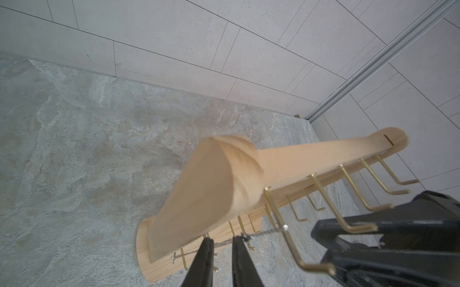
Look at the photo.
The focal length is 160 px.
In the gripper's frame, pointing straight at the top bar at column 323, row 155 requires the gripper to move up.
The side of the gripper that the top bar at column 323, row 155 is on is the right.
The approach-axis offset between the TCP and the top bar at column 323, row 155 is 2.2cm.
